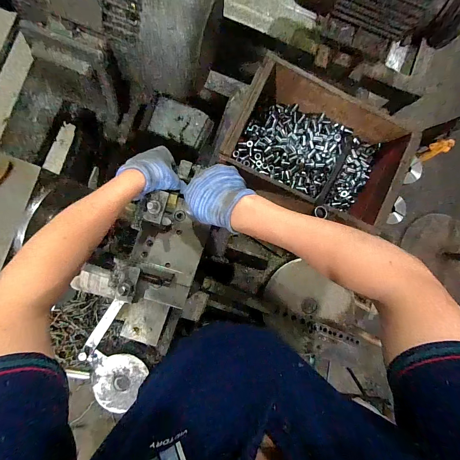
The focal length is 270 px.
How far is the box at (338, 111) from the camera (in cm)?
58.6
